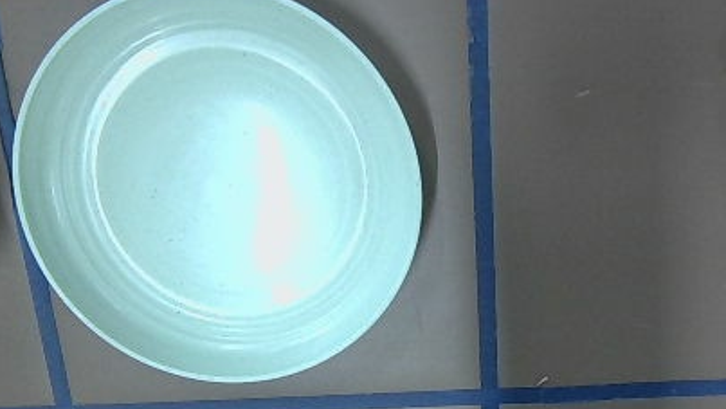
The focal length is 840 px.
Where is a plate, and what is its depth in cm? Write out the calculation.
Position in the image: (218, 175)
Edges: (42, 267), (390, 93)
Span in pixels = sqrt((390 - 42)**2 + (267 - 93)**2) = 389 px
Real span ~ 19.5 cm
Depth = focal length * real span / span in pixels = 840 * 19.5 / 389 = 42.1 cm
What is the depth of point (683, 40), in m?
0.41
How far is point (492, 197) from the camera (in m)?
0.43
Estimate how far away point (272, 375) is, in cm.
44.0
